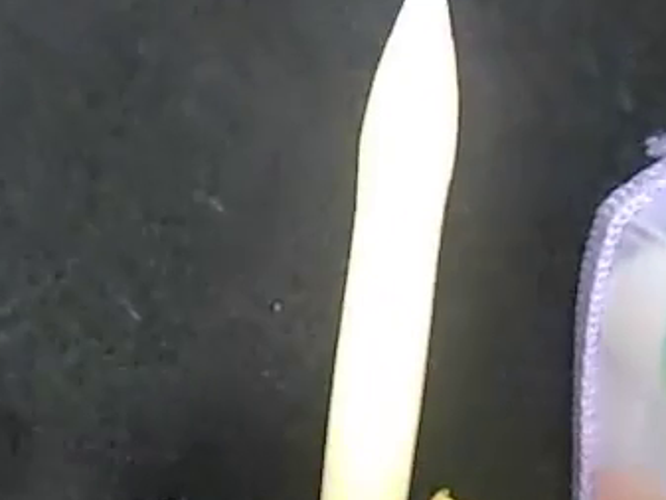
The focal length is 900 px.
Input: how far between the cream pen located at [382, 360] and the point at [117, 414]
Output: Roughly 4.4 centimeters in a straight line.
Input: how far between the point at [87, 433] and the point at [60, 139]
Output: Roughly 4.6 centimeters in a straight line.
Input: how far between the point at [506, 101] and the point at [376, 125]
Output: Roughly 2.5 centimeters in a straight line.
Input: how far between the point at [72, 206] and the point at [333, 240]
Output: Roughly 4.2 centimeters in a straight line.
Input: Depth reading at the point at [333, 240]?
Output: It's about 14.6 centimeters away.
Input: Could you estimate how far the cream pen located at [382, 360] is from the camera?
Output: I'd estimate 12.9 centimeters.
Input: What's the distance from my viewpoint to the point at [87, 433]?
Output: Roughly 13.8 centimeters.
Input: How far is the point at [376, 125] from me, looking through this camera?
Output: Approximately 13.9 centimeters.
